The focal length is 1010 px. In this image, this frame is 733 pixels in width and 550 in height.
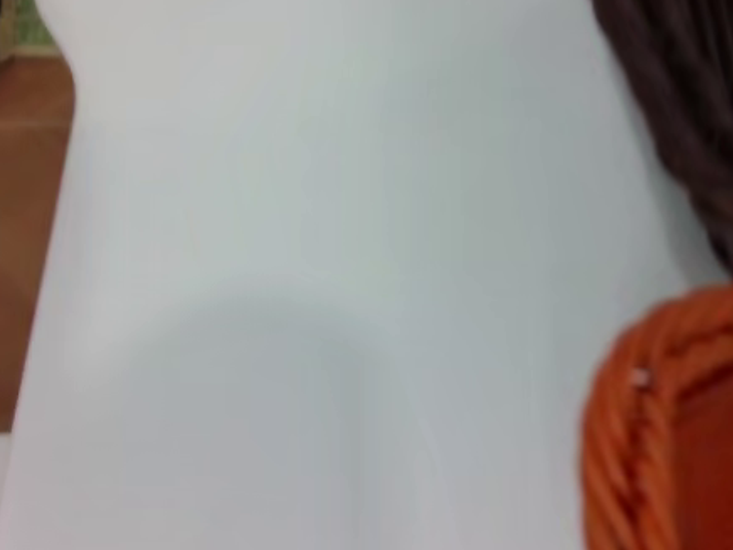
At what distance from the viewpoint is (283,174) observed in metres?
0.32

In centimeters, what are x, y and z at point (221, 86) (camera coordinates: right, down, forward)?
(-4.9, -6.3, 34.2)

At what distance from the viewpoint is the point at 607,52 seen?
1.095 feet

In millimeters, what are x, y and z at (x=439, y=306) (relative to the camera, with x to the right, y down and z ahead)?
(21, 9, 296)

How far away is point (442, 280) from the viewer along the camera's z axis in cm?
30.0

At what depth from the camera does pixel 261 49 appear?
34.7 cm

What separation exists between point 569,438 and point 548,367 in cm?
2.1

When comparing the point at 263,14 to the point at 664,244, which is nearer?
the point at 664,244

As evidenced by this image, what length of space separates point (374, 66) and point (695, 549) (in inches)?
7.09

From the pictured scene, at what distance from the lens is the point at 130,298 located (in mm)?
307

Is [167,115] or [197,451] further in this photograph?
[167,115]

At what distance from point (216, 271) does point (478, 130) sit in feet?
0.31

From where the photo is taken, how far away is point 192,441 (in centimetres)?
28.4

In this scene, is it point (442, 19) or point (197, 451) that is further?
point (442, 19)

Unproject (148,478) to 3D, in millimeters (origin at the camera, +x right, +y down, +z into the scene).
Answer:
(-58, 55, 280)

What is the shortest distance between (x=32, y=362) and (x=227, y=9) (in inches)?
5.49

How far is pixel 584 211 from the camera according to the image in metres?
0.31

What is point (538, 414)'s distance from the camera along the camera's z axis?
0.915ft

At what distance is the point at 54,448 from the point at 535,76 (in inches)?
7.33

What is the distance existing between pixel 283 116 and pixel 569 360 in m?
0.12

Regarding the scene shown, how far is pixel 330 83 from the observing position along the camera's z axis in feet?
1.11
